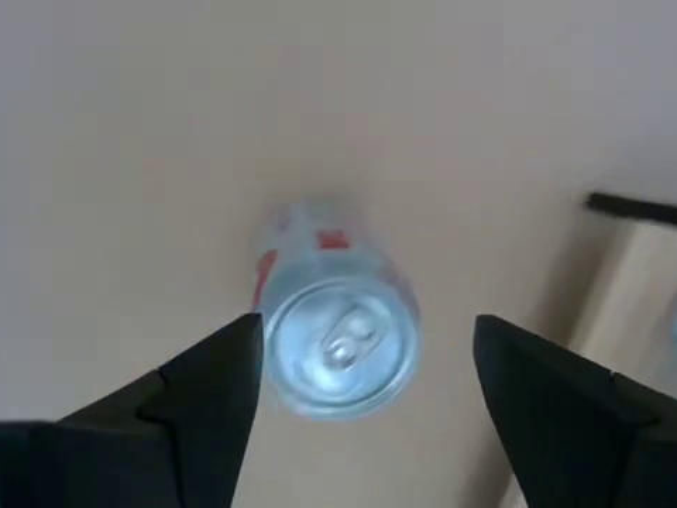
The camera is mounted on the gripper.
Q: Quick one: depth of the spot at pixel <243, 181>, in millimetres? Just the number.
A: 254
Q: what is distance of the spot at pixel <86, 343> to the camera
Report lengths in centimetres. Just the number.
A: 26.4
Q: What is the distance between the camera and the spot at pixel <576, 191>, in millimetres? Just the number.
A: 283
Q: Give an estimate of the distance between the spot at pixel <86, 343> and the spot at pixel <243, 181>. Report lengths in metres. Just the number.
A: 0.134
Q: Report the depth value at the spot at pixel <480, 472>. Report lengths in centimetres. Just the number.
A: 32.5
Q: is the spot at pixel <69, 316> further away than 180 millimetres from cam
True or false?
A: True.
